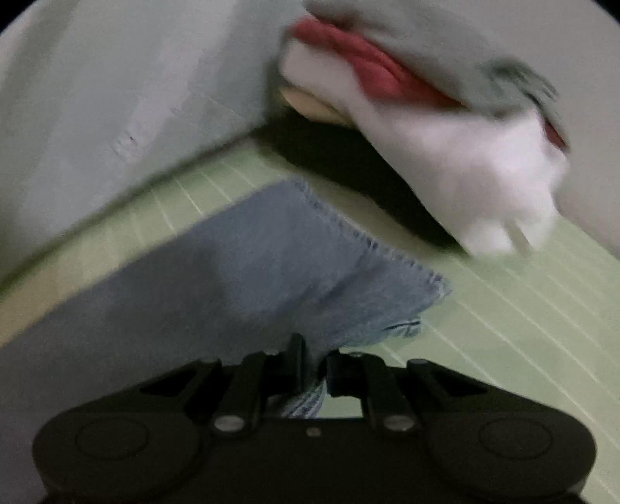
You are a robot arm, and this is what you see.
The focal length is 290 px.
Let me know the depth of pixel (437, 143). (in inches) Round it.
8 inches.
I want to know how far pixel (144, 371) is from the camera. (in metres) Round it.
0.16 metres.
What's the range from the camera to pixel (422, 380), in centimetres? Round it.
7 centimetres.
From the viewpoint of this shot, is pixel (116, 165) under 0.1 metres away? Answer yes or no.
No.
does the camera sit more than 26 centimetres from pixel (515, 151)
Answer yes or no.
No.
